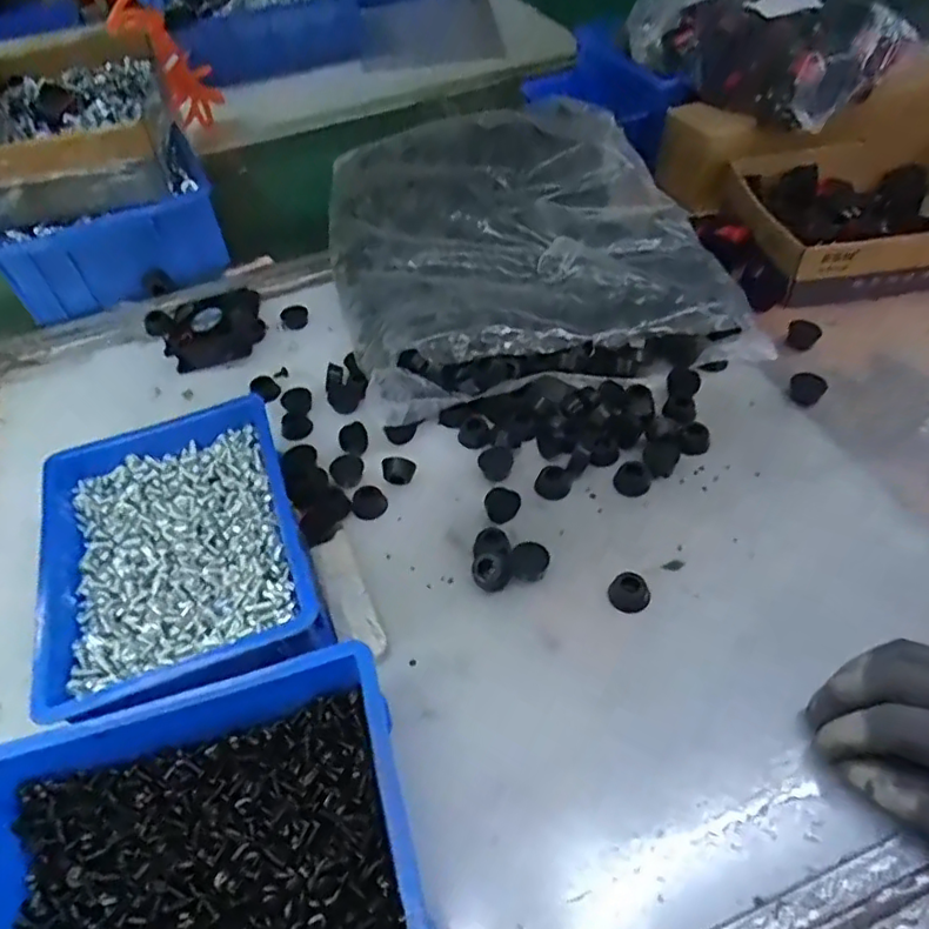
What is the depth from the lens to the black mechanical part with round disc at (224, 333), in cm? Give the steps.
Edges: (164, 348), (264, 322)
Real size parallel to the image plane ≈ 9.0 cm
Size in pixels = sqrt((264 - 164)^2 + (348 - 322)^2) = 103 px
Focal length ≈ 690 px
Depth = focal length * real size / size in pixels = 690 * 9.0 / 103 = 60.3 cm
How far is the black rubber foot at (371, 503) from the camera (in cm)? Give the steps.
Edges: (351, 503), (388, 503)
Real size parallel to the image plane ≈ 2.6 cm
Size in pixels = 388 - 351 = 37 px
Depth = focal length * real size / size in pixels = 690 * 2.6 / 37 = 48.5 cm
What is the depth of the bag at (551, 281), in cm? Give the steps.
Edges: (355, 355), (741, 287)
Real size parallel to the image plane ≈ 34.9 cm
Size in pixels = sqrt((741 - 355)^2 + (355 - 287)^2) = 392 px
Depth = focal length * real size / size in pixels = 690 * 34.9 / 392 = 61.4 cm
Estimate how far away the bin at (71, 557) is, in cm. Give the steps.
Edges: (29, 706), (328, 616)
Real size parallel to the image plane ≈ 19.5 cm
Size in pixels = sqrt((328 - 29)^2 + (706 - 616)^2) = 312 px
Depth = focal length * real size / size in pixels = 690 * 19.5 / 312 = 43.1 cm
